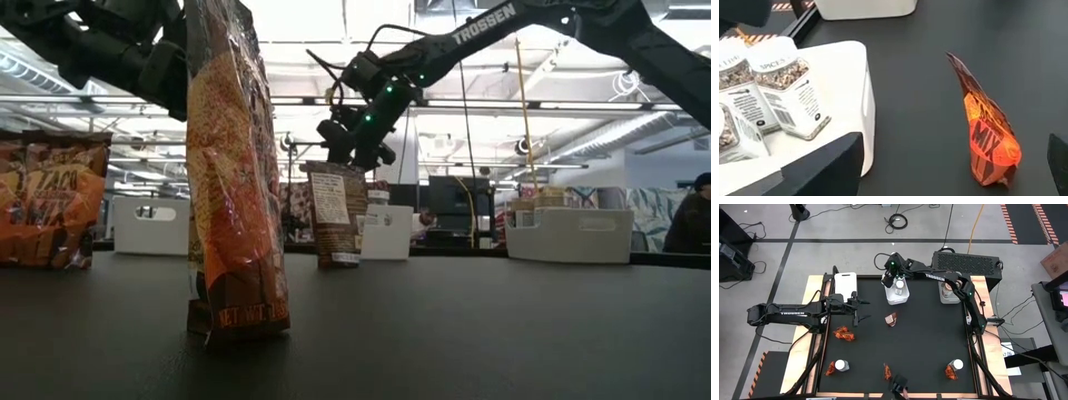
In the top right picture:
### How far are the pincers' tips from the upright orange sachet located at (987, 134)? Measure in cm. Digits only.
15

